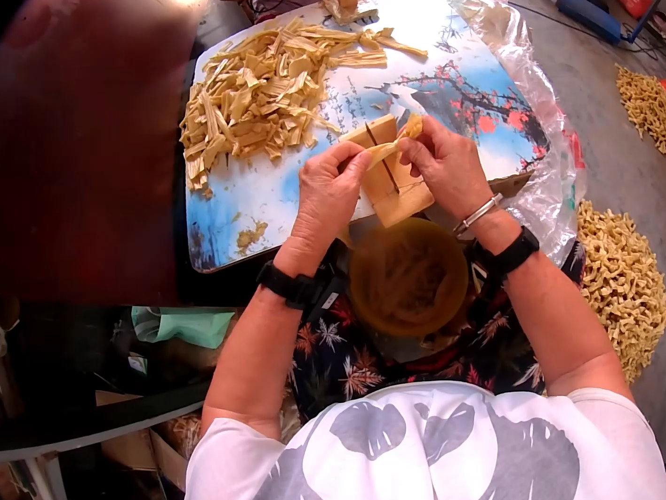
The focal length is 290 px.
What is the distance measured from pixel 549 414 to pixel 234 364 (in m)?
0.31

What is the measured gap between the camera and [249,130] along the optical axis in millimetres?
431

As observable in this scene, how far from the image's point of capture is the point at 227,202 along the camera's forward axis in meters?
0.43

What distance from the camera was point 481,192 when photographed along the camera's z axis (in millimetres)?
255

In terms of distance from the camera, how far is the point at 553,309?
0.22m

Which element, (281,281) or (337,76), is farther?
(337,76)

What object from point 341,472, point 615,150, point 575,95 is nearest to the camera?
point 341,472

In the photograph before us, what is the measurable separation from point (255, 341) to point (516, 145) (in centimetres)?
42.9

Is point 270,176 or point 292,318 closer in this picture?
point 292,318

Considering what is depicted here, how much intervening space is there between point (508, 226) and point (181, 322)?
2.161 feet

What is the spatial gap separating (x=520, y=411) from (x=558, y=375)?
7.3cm

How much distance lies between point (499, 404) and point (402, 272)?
1.531 feet

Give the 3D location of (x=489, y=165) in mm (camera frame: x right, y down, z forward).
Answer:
(212, -122, 349)

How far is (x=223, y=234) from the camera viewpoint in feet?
1.39

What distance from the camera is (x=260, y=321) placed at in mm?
277

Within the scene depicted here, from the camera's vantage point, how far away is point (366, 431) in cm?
23.6

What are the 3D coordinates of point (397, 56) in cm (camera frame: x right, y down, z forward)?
(9.9, -34.3, 42.0)

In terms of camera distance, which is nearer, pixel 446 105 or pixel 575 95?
pixel 446 105

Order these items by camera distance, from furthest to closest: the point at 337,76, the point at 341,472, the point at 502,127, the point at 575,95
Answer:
the point at 575,95
the point at 337,76
the point at 502,127
the point at 341,472

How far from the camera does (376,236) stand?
0.67 metres

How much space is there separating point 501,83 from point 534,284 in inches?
13.99

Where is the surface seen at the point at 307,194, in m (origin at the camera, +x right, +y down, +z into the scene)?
(-0.027, -0.057, 0.293)

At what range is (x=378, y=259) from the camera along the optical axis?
2.224 feet
